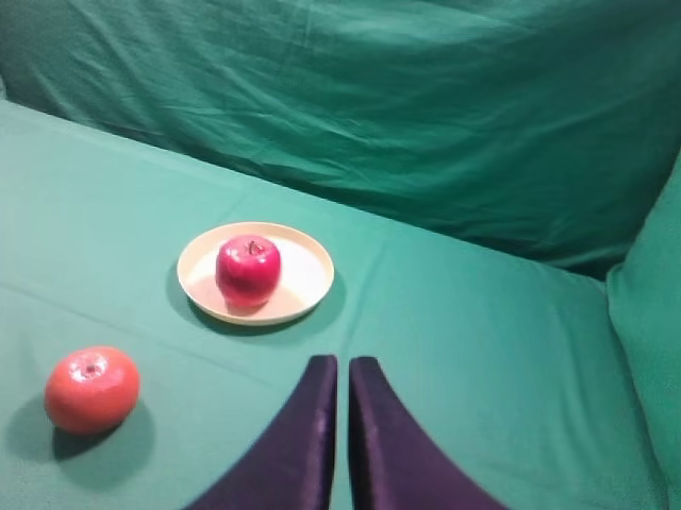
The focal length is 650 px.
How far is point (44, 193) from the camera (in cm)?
70.1
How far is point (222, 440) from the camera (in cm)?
49.7
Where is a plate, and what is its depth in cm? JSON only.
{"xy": [309, 270], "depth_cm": 66.2}
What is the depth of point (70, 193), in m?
0.71
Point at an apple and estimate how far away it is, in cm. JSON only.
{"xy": [249, 259], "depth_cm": 57.6}
